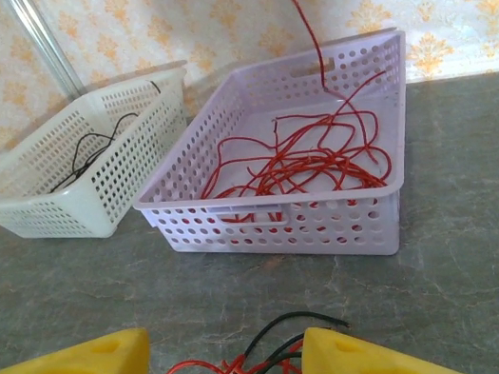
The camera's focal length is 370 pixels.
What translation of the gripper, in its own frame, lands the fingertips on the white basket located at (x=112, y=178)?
left: 14.5 cm, then down: 10.4 cm, then forward: 37.6 cm
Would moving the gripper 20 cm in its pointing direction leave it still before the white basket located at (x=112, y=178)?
yes
